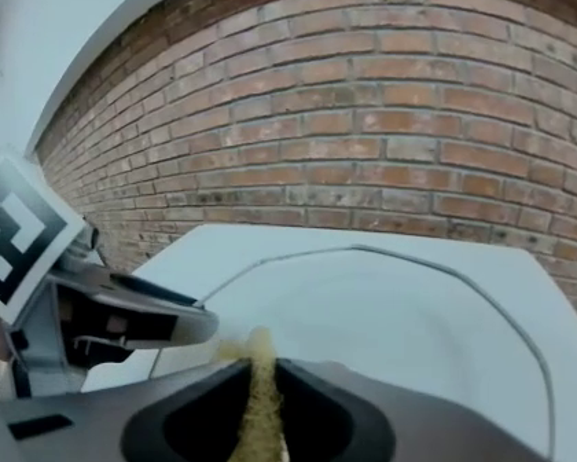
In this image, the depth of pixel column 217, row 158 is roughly 57.8 centimeters.
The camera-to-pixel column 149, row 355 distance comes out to 19.8 centimeters.
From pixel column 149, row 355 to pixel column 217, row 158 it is 53.1 centimeters.
